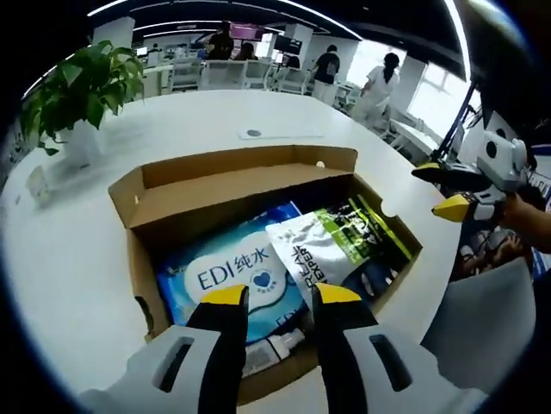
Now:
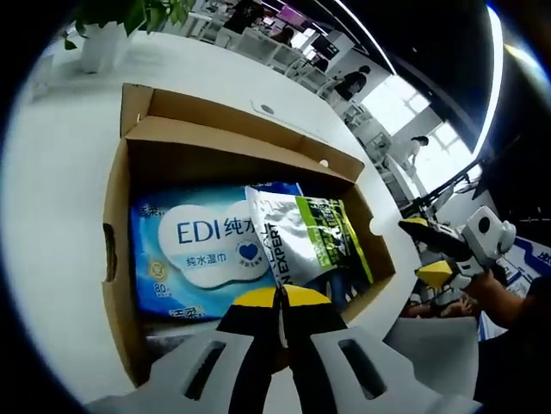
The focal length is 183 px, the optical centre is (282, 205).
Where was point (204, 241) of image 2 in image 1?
[222, 282]
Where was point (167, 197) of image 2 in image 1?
[183, 255]
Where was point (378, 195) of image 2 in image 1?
[393, 166]
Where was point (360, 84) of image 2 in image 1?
[334, 63]
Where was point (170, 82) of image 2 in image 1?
[156, 147]
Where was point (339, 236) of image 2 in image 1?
moved
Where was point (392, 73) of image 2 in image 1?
[359, 40]
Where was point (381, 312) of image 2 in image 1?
[429, 285]
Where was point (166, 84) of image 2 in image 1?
[153, 152]
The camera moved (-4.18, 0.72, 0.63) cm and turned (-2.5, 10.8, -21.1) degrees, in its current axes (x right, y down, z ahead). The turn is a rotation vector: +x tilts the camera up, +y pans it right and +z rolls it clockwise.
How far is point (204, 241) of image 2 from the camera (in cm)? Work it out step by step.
Match in image 1: (222, 282)
Lens distortion: too large to triangulate
Depth by eye ≈ 13.8 cm
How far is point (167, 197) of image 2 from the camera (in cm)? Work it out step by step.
Match in image 1: (183, 255)
Lens distortion: too large to triangulate
Depth by eye ≈ 13.8 cm
